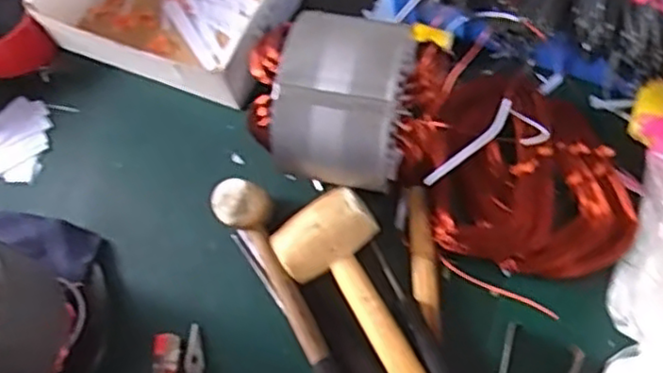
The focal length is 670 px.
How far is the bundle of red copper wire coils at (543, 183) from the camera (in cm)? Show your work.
Edges: (421, 182), (626, 183)
True size ≈ 19.7 cm
Apparent size = √((626 − 421)² + (183 − 182)²) = 205 px
Depth = focal length × true size / apparent size = 670 × 19.7 / 205 = 64.4 cm
